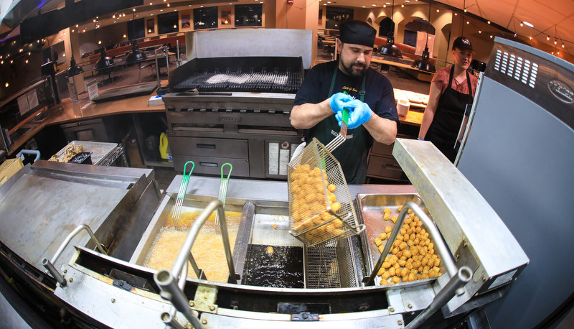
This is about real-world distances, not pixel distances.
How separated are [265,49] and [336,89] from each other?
8.17 ft

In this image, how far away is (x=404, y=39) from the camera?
13.6 ft

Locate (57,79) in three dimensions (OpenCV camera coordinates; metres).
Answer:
(-2.87, -1.06, 3.59)

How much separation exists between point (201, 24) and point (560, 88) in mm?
4399

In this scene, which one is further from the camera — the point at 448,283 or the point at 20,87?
the point at 20,87

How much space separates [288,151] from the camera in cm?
393

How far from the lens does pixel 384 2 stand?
161 inches

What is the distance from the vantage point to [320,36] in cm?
441

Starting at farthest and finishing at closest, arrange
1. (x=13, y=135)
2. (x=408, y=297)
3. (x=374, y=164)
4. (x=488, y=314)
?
(x=374, y=164) > (x=13, y=135) > (x=488, y=314) > (x=408, y=297)

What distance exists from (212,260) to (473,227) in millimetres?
1326

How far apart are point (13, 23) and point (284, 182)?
2.54m

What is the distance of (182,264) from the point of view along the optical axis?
67 centimetres

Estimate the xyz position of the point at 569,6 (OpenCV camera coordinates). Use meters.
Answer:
(2.18, -1.22, 2.22)

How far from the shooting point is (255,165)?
4098 millimetres

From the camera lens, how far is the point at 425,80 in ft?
14.5

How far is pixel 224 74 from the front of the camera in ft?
14.3

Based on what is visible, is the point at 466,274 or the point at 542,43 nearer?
the point at 466,274

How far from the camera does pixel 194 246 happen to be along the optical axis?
1754 millimetres

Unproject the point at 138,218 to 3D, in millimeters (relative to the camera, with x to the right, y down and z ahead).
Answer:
(-999, 359, 1931)

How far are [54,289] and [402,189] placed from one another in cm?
211

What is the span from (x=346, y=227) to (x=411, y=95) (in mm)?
3517

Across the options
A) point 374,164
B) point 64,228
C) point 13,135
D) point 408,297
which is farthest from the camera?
point 374,164

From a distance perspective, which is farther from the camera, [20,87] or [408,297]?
[20,87]
